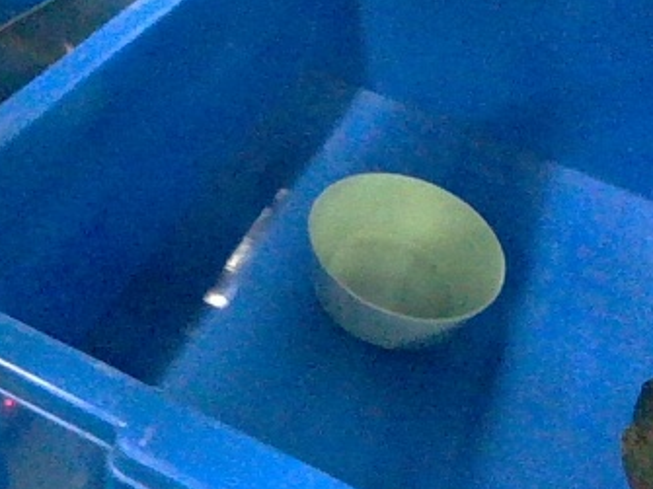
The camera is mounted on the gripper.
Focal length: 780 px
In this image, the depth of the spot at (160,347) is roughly 17.4 inches.
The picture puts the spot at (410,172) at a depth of 23.7 inches.
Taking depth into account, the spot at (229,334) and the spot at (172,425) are 9.7 inches apart.
